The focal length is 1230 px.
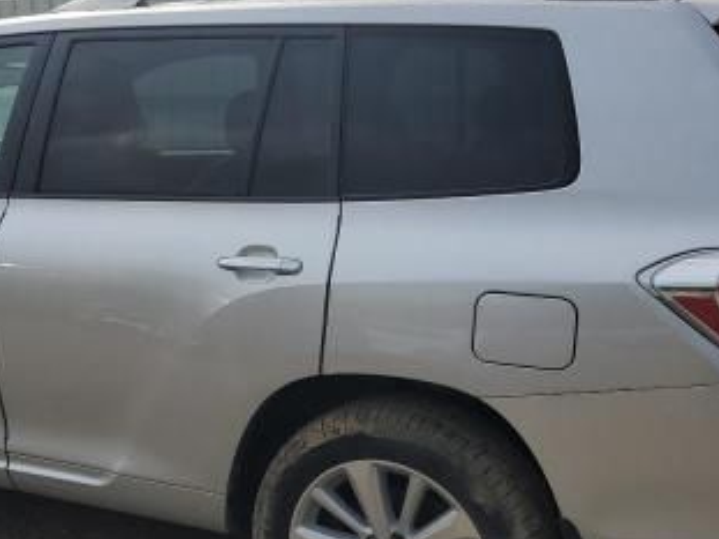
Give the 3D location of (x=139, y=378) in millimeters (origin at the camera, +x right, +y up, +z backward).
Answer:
(-615, -303, -3387)

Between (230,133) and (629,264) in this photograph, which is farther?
(230,133)

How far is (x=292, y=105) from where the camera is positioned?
335cm

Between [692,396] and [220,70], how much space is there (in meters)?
1.58

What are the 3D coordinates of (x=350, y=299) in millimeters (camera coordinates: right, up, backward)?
(-24, -75, -3070)

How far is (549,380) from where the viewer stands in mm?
2879

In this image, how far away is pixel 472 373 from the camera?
2949 mm

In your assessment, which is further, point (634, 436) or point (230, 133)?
point (230, 133)

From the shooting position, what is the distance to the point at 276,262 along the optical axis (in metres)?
3.17

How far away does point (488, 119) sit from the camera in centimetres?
313

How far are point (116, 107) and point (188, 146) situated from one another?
0.31 metres

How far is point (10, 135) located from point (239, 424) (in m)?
1.23

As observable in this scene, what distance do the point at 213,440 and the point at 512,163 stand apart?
1086 mm

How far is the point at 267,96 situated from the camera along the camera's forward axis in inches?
134

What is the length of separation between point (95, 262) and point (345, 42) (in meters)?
0.92

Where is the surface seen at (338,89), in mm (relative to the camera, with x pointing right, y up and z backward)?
(-58, 478, -3310)

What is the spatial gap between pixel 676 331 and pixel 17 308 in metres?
1.87

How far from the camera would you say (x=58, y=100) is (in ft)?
12.2

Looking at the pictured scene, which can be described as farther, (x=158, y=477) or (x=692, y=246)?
(x=158, y=477)

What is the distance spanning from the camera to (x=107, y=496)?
11.7 feet

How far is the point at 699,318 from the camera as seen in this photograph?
277 centimetres
